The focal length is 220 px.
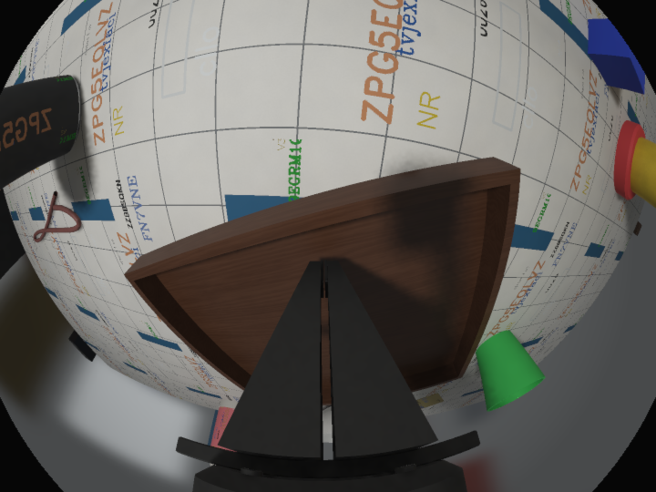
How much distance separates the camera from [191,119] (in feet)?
0.289

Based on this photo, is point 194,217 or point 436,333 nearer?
point 194,217

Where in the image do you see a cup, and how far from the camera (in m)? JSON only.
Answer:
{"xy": [506, 370], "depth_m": 0.156}

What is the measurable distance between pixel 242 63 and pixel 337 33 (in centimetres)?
4.6

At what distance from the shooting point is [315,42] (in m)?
0.071

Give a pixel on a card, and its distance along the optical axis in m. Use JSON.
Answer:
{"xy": [429, 400], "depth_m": 0.313}

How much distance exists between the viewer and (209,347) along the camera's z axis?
0.588 ft

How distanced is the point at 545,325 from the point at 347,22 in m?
0.412

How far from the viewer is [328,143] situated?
3.89 inches

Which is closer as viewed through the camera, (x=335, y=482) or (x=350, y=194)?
(x=335, y=482)

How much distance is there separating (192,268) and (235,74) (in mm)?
124

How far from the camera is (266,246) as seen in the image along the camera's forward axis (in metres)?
0.127

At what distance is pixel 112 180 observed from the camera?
0.331 feet

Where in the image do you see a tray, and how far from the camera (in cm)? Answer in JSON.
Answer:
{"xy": [385, 257], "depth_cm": 13.1}

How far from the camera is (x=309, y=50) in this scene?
7.4 centimetres

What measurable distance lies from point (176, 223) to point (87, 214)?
0.112 metres

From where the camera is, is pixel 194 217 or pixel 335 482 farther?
pixel 194 217

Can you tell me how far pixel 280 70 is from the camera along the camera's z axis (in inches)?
3.10

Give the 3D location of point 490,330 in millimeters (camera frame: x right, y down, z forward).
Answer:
(180, 94, 191)

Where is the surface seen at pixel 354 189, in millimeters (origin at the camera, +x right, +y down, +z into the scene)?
(13, -27, 103)
